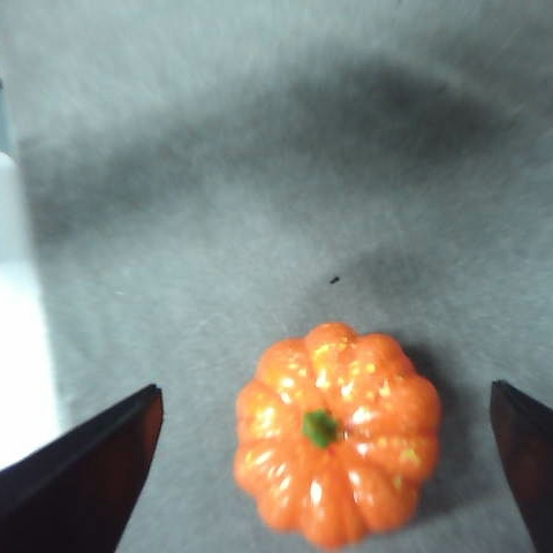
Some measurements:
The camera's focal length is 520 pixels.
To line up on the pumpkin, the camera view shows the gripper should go down.
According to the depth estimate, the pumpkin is 7.4in from the camera.
